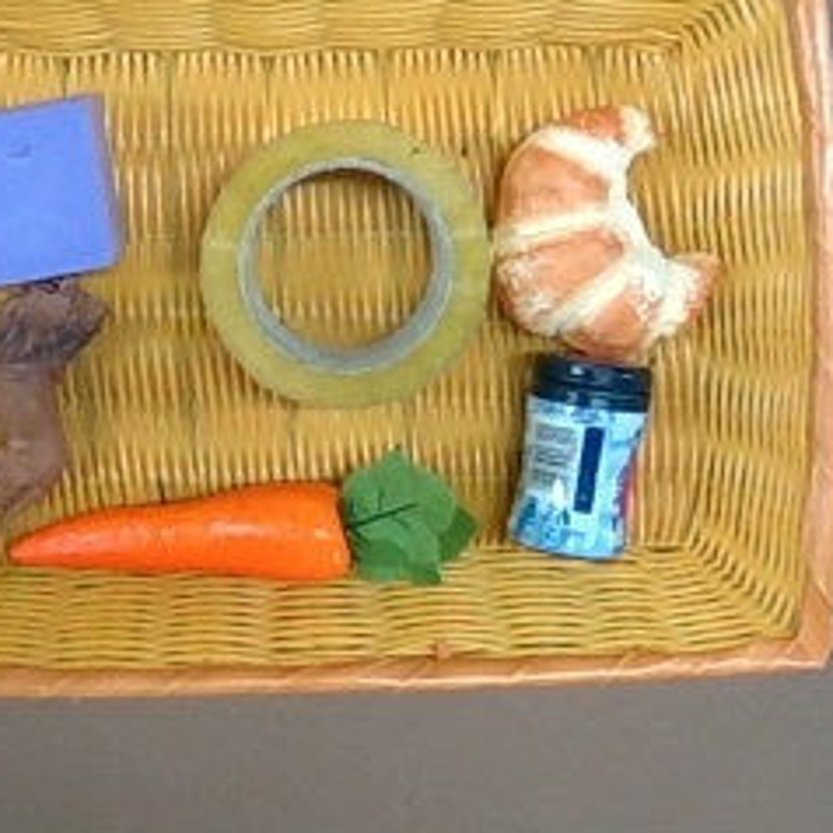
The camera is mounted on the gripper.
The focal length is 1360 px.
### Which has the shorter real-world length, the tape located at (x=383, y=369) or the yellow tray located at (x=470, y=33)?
tape

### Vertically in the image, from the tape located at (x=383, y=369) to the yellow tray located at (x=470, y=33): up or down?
up

